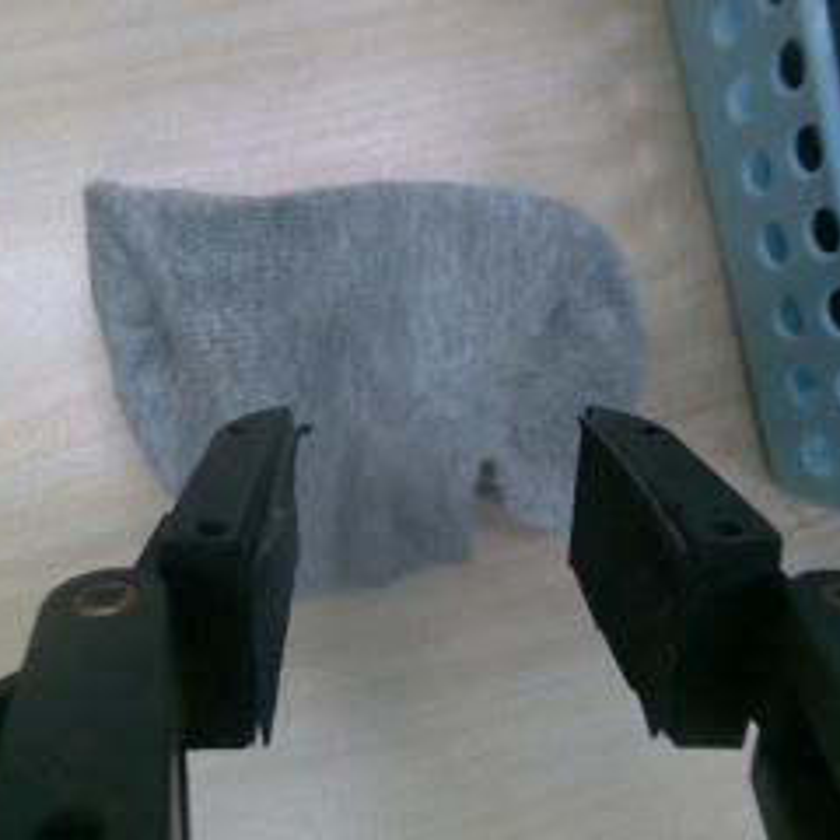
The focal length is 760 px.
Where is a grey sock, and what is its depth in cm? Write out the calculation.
Location: (376, 383)
Edges: (117, 388), (642, 388)
Apparent span = 642 − 117 = 525 px
Real span ≈ 11.6 cm
Depth = focal length × real span / apparent span = 760 × 11.6 / 525 = 16.8 cm
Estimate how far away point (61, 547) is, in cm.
16.5
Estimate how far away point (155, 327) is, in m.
0.155
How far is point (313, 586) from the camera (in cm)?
16.9
